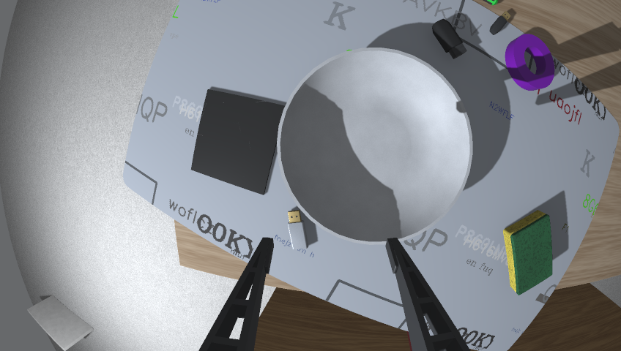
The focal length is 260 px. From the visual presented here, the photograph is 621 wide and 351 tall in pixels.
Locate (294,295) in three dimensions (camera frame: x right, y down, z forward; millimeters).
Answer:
(-55, 396, 800)

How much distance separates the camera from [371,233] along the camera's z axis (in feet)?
0.747

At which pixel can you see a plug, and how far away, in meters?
[297,230], 0.264 meters

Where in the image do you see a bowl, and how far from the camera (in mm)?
(374,145), 241 mm

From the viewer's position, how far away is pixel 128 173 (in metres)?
0.307

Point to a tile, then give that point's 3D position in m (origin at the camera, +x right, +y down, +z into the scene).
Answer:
(236, 140), at (-0.078, -0.038, 0.266)

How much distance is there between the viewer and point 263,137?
0.261m

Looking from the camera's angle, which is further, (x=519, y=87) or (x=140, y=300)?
(x=140, y=300)

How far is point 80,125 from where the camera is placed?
44.08 inches

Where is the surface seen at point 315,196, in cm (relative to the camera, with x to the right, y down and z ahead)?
(0.5, 1.9, 24.0)

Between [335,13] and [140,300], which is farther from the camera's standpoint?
[140,300]

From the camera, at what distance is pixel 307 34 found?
24.0cm

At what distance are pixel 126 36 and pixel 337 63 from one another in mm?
1395

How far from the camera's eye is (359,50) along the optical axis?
0.198 m

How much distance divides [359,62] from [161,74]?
0.242 m

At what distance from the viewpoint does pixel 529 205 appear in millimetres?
221

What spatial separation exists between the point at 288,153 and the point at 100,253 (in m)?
1.731

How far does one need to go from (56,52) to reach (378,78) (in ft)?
7.635

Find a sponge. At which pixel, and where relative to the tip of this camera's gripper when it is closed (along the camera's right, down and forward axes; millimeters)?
(529,251), offset (226, 43, 54)

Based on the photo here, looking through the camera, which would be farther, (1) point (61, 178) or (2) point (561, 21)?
(1) point (61, 178)

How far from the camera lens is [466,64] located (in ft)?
0.706
